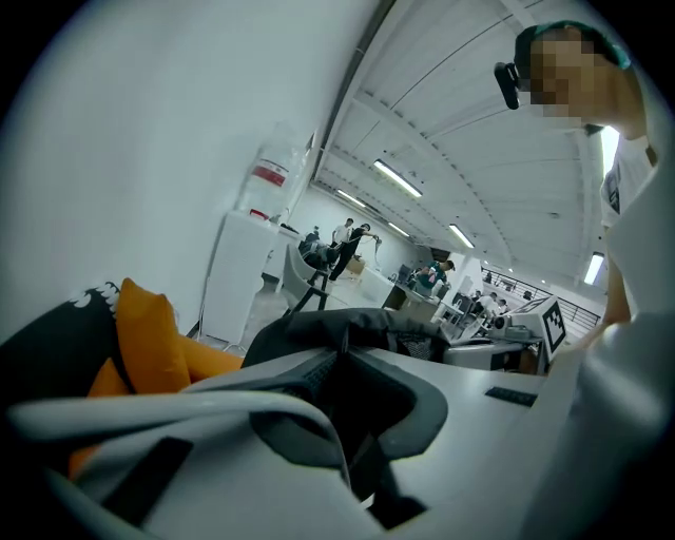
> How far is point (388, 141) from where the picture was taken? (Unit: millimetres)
2221 millimetres
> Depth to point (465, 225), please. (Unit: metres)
3.408 metres
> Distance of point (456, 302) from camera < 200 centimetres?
no
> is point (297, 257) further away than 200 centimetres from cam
no
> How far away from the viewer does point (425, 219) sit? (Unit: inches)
168.8 inches
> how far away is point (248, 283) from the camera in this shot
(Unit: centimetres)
84.2 centimetres
